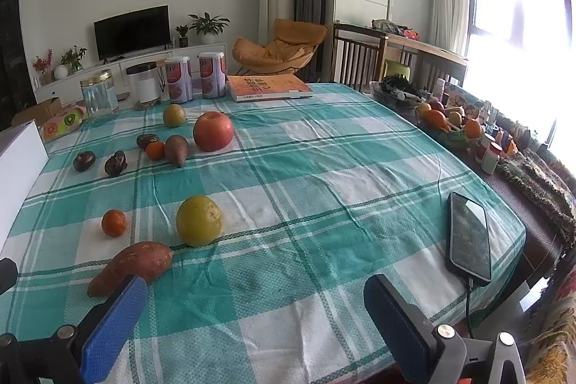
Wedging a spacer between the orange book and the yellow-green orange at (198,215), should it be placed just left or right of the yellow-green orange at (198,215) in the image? right
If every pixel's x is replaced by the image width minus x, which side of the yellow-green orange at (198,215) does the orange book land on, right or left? left
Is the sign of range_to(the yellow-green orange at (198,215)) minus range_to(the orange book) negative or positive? negative
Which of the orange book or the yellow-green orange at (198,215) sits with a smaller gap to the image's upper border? the orange book
